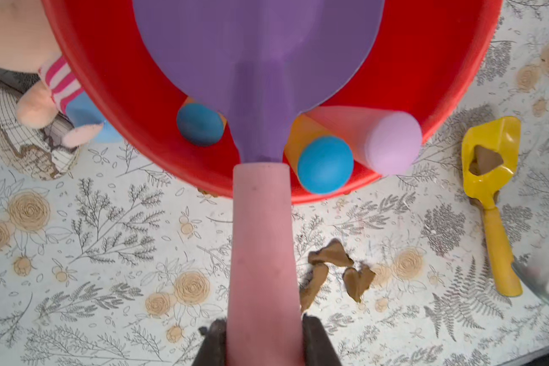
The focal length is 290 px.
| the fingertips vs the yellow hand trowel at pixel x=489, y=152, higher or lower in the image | Lower. |
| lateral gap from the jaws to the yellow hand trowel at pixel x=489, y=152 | Right: 26.6 cm. |
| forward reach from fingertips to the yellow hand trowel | 24.3 cm. |
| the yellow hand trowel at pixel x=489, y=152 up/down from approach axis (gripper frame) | Down: 4.7 cm. |
